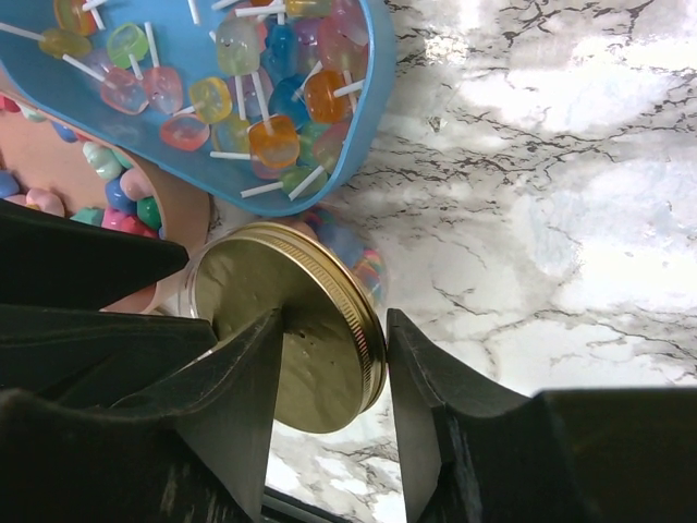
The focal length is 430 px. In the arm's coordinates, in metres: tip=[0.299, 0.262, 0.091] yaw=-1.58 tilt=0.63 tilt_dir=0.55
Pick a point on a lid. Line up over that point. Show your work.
Lid: pixel (327, 360)
Going straight down, the gripper lands at: (333, 320)
Gap right in the picture ≈ 0.001 m
Gap up in the picture ≈ -0.011 m
Picture right, in the arm's axes = (cos(yaw), sin(yaw)) = (cos(-1.58), sin(-1.58)) = (-0.009, -1.000)
Picture up, in the arm's axes = (-sin(yaw), cos(yaw)) = (1.000, -0.009)
Move = gap right × picture right + gap up × picture up = 0.001 × (-0.009, -1.000) + (-0.011) × (1.000, -0.009) = (-0.011, -0.001) m
Goal = tip + move = (0.299, 0.262) + (-0.011, -0.001) = (0.288, 0.261) m
Distance to move = √((-0.011)² + (-0.001)²) = 0.011 m
Lined up before moving (within 0.02 m)? 0.011 < 0.02, so yes
